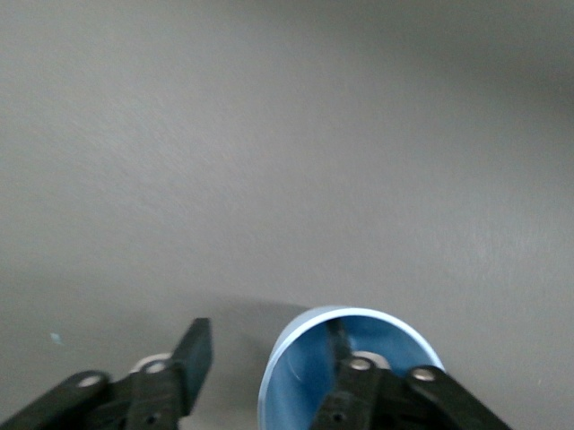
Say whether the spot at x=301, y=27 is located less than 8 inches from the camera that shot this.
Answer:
No.
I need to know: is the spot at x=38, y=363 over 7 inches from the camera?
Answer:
Yes.
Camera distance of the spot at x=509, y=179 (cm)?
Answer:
Approximately 26 centimetres.
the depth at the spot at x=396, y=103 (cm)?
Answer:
Looks like 27 centimetres.
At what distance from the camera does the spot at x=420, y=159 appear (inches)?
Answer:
Approximately 10 inches.
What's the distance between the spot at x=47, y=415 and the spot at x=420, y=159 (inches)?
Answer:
I'd say 10 inches.
